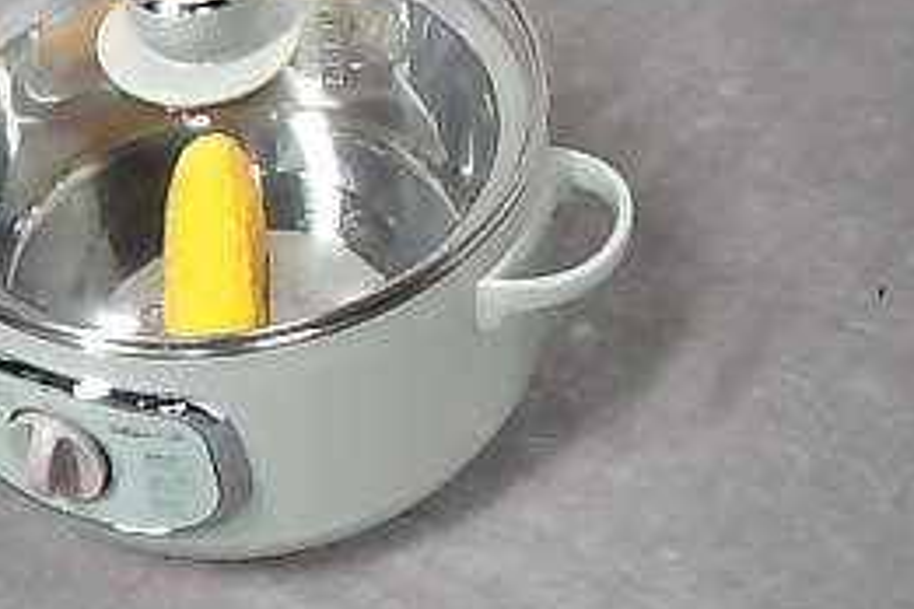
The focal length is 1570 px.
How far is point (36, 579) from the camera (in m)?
0.611
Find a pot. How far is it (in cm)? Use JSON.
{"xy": [404, 225], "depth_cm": 62.2}
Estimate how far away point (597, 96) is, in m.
0.737
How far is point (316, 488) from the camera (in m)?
0.548
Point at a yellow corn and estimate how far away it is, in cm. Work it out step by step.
Location: (215, 218)
Edge pixels: (166, 232), (264, 232)
Apparent size = 264 − 166 = 98 px
Real size ≈ 3.8 cm
Depth = focal length × real size / apparent size = 1570 × 3.8 / 98 = 60.9 cm
